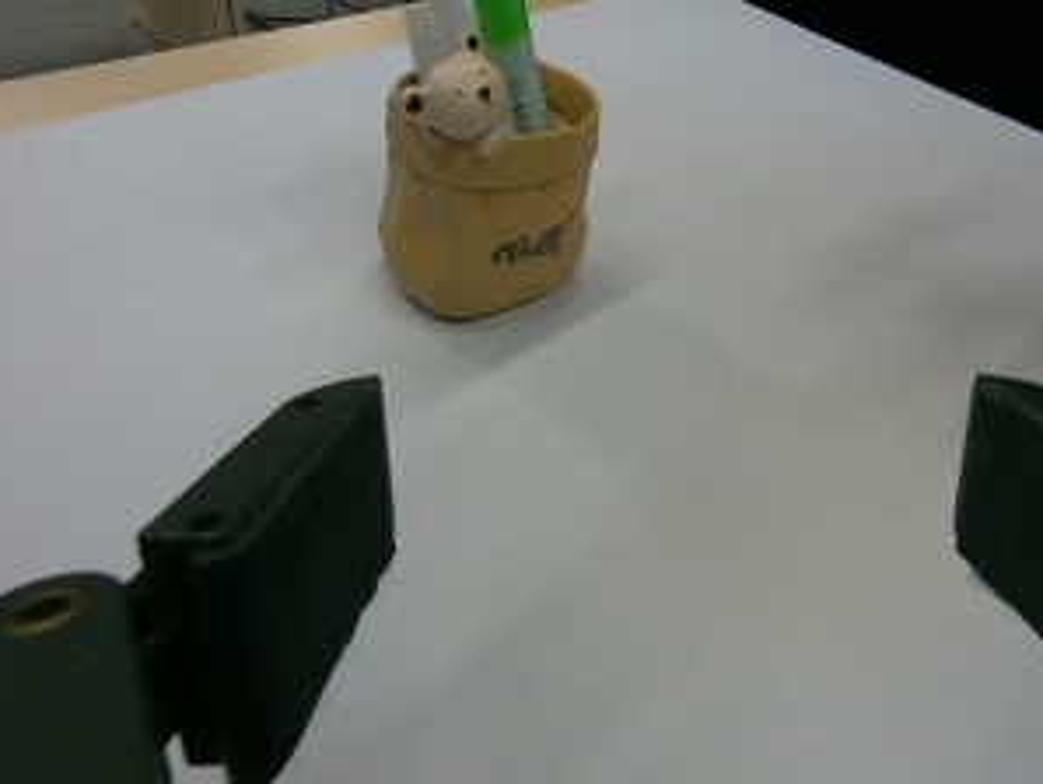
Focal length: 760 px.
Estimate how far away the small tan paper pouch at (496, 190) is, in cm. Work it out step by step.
True size ≈ 7.4 cm
Edges: (386, 190), (586, 190)
Size in pixels = 586 - 386 = 200 px
Distance = focal length · true size / size in pixels = 760 · 7.4 / 200 = 28.1 cm
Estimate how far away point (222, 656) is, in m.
0.067
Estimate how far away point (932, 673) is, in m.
0.221
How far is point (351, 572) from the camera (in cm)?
8.7
